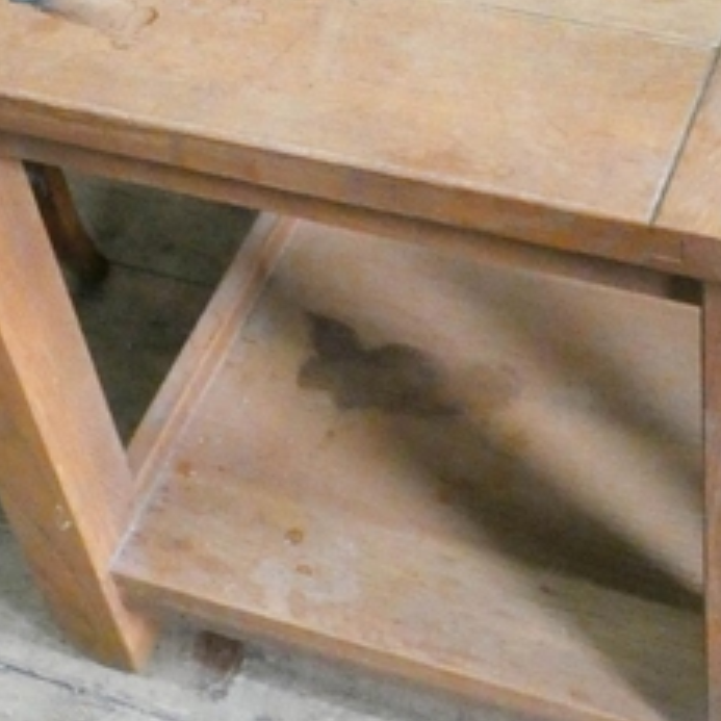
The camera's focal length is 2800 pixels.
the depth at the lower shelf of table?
Somewhere near 1.72 m.

